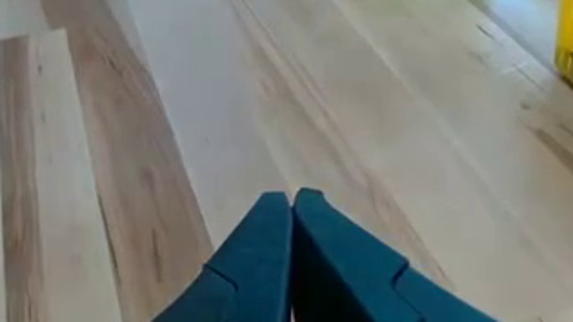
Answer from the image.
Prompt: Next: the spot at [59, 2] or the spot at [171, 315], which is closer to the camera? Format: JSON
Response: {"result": "spot at [171, 315]"}

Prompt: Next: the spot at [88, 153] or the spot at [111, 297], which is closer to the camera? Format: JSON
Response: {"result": "spot at [111, 297]"}

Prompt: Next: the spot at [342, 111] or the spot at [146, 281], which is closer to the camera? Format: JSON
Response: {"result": "spot at [146, 281]"}

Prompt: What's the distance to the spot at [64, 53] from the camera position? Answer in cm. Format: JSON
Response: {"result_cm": 35.2}

